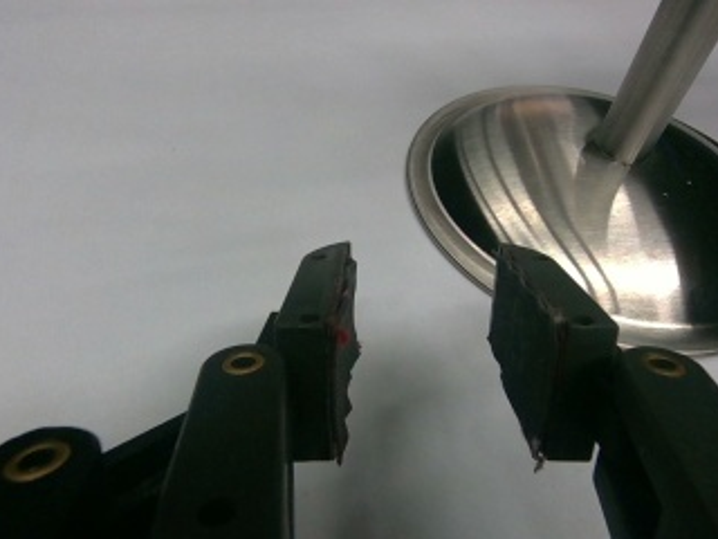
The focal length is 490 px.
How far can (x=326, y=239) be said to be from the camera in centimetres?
16.3

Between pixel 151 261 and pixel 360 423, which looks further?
pixel 151 261

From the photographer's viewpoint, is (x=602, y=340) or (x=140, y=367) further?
(x=140, y=367)

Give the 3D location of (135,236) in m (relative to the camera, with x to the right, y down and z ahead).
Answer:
(-0.071, -0.010, 0.159)

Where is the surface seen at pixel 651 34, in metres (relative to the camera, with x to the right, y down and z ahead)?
(0.084, -0.067, 0.136)

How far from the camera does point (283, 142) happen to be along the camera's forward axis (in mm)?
195

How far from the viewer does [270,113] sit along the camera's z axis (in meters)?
0.21

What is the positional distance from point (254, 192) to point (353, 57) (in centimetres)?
10.9

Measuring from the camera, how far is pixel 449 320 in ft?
0.47

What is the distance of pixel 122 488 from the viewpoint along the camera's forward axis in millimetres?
62

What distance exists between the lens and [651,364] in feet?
0.22

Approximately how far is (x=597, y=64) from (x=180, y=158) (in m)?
0.22

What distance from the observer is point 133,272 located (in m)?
0.15

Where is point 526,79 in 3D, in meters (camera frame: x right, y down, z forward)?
(0.083, -0.095, 0.239)

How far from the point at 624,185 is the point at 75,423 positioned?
0.19 meters

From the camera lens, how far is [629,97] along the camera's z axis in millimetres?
146

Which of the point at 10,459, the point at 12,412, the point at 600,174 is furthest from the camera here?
the point at 600,174

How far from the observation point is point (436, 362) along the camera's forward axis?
0.13 metres

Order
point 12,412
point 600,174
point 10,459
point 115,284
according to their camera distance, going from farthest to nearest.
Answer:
1. point 600,174
2. point 115,284
3. point 12,412
4. point 10,459

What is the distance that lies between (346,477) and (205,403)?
6.2 centimetres

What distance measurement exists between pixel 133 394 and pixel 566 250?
0.446 feet

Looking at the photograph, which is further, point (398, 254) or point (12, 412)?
point (398, 254)

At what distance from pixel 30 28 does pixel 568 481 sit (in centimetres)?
29.9
